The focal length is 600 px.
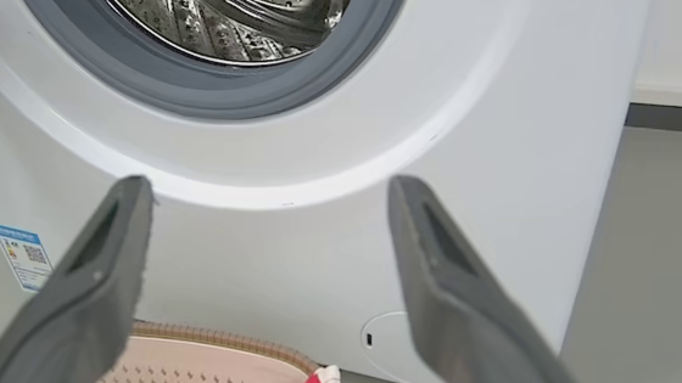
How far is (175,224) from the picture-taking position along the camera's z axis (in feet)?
1.841

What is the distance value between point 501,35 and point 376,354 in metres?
0.342

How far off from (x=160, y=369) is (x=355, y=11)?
14.44 inches

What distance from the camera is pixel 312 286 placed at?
56.6cm

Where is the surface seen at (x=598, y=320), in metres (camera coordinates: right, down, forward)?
(0.287, 0.145, 0.735)

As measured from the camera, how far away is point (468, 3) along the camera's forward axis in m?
0.390

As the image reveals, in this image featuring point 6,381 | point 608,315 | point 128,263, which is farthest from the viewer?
point 608,315

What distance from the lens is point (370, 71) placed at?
0.438 m

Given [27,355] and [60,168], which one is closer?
[27,355]

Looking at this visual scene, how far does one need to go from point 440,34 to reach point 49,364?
1.225 ft

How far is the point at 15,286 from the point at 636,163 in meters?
0.918

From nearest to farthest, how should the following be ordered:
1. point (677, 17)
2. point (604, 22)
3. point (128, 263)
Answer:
point (128, 263), point (604, 22), point (677, 17)

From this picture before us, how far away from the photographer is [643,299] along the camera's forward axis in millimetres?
757

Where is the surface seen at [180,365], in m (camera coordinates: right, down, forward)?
(-0.148, 0.159, 0.545)

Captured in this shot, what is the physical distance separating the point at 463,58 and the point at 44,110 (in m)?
0.380

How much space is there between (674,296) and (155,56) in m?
0.647

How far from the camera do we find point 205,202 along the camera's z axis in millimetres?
534

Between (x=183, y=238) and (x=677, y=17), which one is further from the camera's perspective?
(x=677, y=17)

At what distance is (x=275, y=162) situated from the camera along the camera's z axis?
507mm

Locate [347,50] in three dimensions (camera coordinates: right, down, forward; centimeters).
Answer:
(0.3, -10.1, 42.8)

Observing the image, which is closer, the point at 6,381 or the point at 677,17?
the point at 6,381

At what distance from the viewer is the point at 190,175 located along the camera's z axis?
539 mm

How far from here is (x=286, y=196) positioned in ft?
1.684
